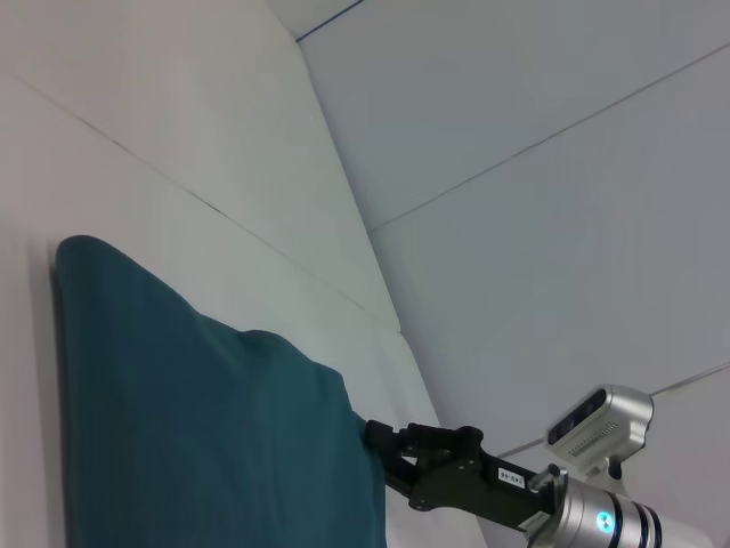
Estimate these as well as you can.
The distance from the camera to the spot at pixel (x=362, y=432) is 611 mm.
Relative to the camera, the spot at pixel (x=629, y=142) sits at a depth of 958 mm.
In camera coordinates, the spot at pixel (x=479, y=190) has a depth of 1025 mm.
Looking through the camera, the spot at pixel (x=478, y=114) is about 1056 mm away.
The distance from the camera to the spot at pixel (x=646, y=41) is 984 mm.
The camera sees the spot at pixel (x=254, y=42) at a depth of 948 mm.
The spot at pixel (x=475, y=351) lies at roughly 963 mm from the camera.
